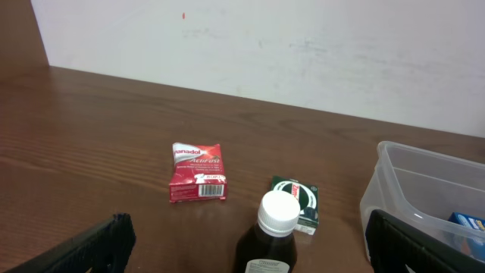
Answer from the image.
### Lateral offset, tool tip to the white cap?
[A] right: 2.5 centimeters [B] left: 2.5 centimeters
[A]

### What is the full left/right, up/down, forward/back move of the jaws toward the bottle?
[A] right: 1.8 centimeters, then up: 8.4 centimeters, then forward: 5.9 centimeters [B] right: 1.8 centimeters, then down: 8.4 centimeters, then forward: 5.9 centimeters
[B]

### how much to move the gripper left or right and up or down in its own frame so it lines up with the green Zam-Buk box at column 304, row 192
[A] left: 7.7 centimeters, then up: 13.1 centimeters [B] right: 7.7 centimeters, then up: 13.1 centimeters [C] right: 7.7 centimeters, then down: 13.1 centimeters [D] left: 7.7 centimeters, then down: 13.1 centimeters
[C]

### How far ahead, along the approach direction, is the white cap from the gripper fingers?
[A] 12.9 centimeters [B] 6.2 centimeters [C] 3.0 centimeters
[B]

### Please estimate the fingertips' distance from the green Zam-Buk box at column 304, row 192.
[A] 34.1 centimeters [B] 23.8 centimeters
[B]

